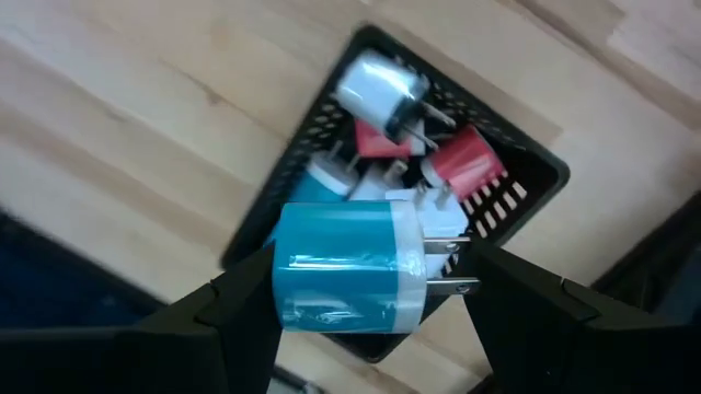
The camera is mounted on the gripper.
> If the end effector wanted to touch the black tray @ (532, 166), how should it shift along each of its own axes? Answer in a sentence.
Relative to the jaws and in their own frame, the black tray @ (532, 166) is 75mm right, 10mm up and 64mm forward.
